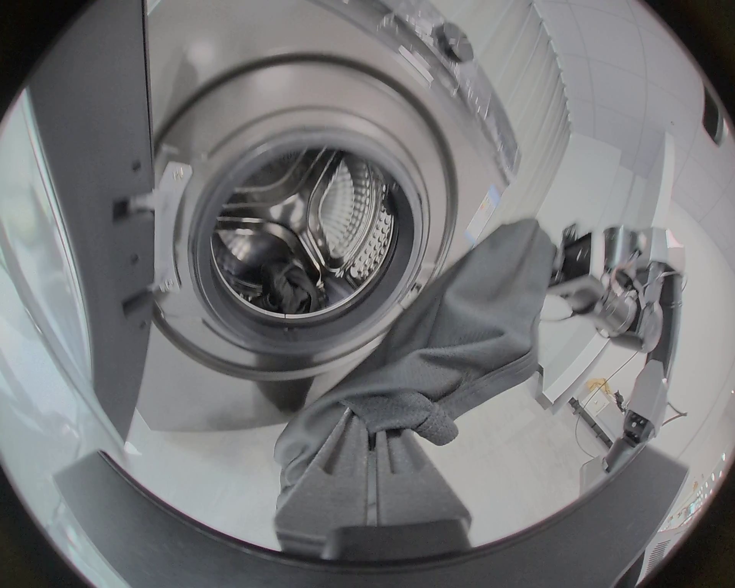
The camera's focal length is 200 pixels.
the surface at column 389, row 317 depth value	15.6 inches
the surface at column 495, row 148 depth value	9.8 inches
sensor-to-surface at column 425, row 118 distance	7.4 inches
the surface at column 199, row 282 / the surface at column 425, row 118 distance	12.9 inches
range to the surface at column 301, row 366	13.7 inches
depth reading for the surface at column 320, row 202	18.4 inches
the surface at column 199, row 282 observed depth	7.1 inches
